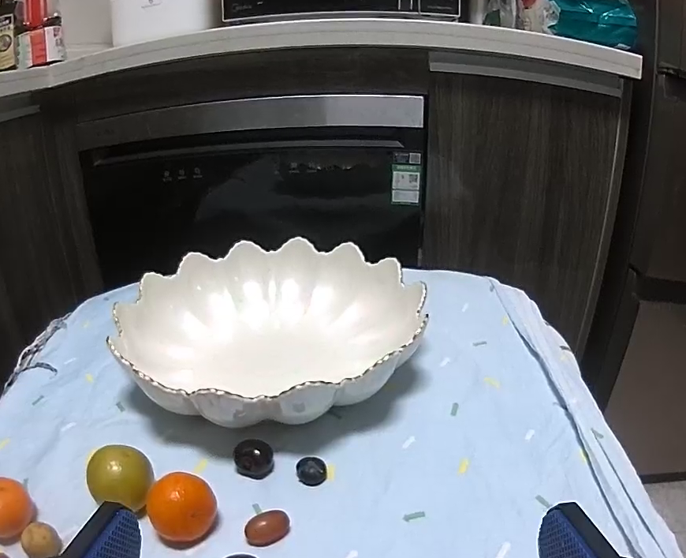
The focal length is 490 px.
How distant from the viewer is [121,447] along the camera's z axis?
0.28m

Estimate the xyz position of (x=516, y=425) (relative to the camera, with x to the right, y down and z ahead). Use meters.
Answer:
(0.136, 0.110, 0.347)

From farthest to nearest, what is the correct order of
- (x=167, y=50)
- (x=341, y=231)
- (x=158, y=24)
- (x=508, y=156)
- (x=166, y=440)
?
(x=158, y=24) → (x=341, y=231) → (x=508, y=156) → (x=167, y=50) → (x=166, y=440)

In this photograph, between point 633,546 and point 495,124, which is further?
point 495,124

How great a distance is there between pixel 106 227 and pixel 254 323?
1.537 feet

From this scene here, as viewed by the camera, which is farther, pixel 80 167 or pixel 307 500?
pixel 80 167

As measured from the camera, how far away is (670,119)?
0.56 metres

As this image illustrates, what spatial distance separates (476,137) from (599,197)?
22.8 cm

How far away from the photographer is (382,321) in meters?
0.46

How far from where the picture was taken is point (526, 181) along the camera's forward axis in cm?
71.4

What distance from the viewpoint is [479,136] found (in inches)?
27.28

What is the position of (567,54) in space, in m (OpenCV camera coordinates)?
(0.317, -0.337, 0.596)

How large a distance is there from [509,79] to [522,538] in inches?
24.53

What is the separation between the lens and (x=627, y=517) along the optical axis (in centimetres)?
24.9

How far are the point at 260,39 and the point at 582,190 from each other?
537mm

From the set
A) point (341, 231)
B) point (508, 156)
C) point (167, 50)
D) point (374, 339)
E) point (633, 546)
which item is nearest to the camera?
point (633, 546)

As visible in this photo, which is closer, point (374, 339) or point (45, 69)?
point (374, 339)

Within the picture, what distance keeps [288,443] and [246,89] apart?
546 millimetres

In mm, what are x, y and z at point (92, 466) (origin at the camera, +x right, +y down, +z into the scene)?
(-162, 115, 265)

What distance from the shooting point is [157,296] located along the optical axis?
18.03 inches

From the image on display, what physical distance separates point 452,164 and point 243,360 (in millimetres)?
457

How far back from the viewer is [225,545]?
0.836 ft

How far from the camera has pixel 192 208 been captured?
0.77 metres
